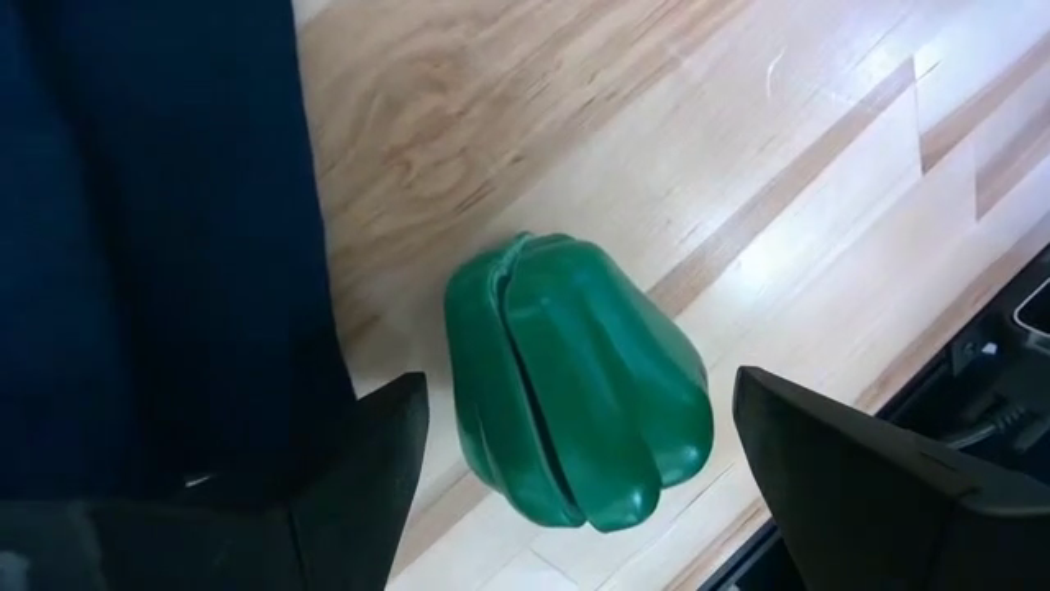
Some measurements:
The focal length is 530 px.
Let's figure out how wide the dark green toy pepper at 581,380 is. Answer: 0.052 m
